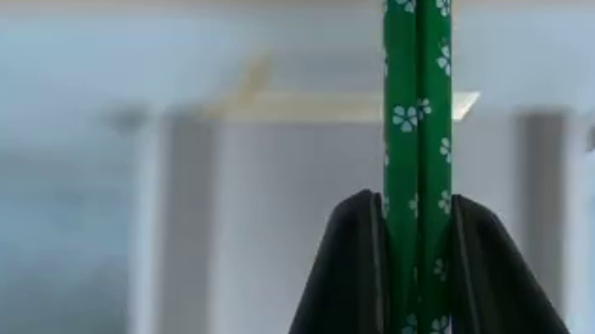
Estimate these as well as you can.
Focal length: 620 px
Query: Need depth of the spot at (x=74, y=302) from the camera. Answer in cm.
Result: 104.7 cm.
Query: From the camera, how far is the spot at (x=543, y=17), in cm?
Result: 23.7 cm.
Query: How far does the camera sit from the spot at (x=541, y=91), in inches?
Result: 13.6 in.
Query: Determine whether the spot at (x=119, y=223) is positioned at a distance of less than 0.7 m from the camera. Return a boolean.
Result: False
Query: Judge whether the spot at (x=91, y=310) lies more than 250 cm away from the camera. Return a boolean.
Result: False
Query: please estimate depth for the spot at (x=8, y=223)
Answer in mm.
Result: 1085 mm.
